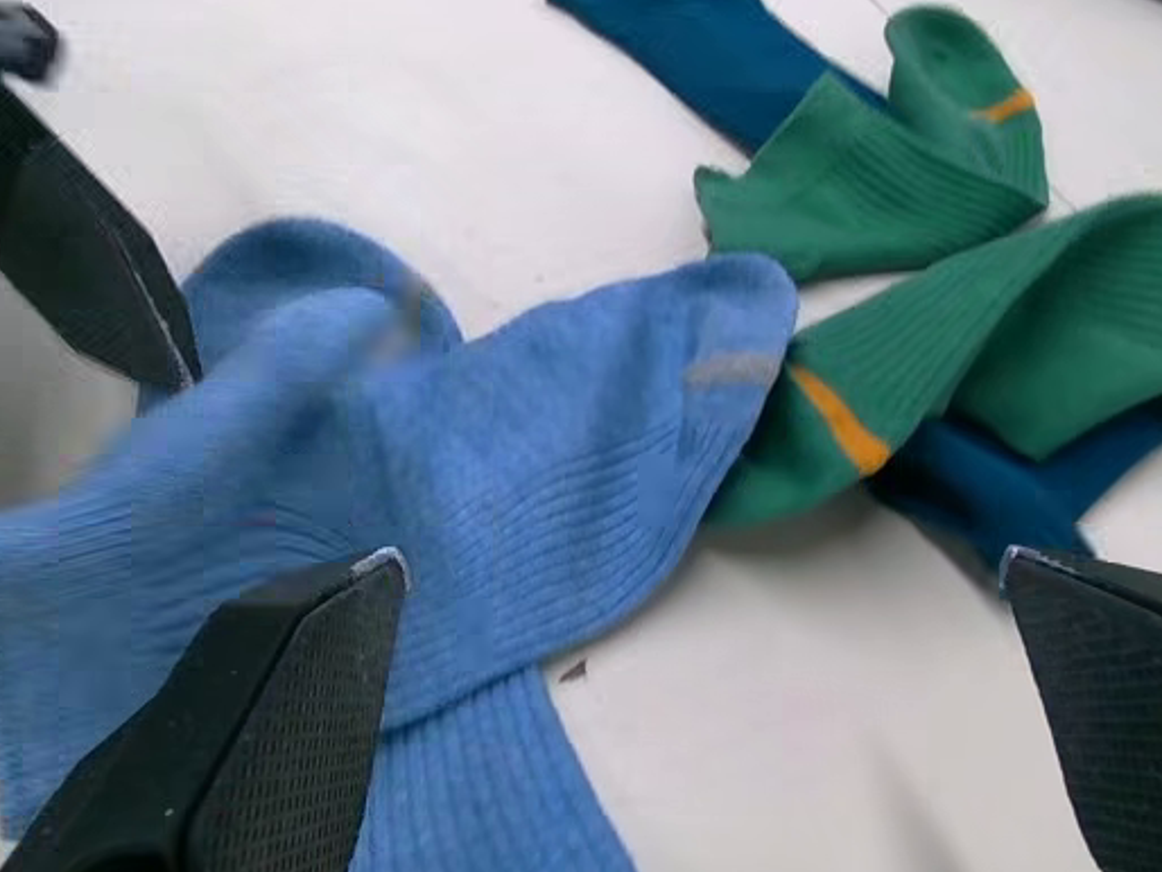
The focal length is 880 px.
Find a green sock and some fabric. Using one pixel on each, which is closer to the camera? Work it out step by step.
Green sock: at (1047, 330), depth ~ 22.9 cm
Fabric: at (695, 21), depth ~ 35.8 cm
Compare the depths: 22.9 < 35.8
Answer: green sock
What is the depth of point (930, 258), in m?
0.277
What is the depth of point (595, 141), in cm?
30.5
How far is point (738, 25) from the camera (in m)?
0.361
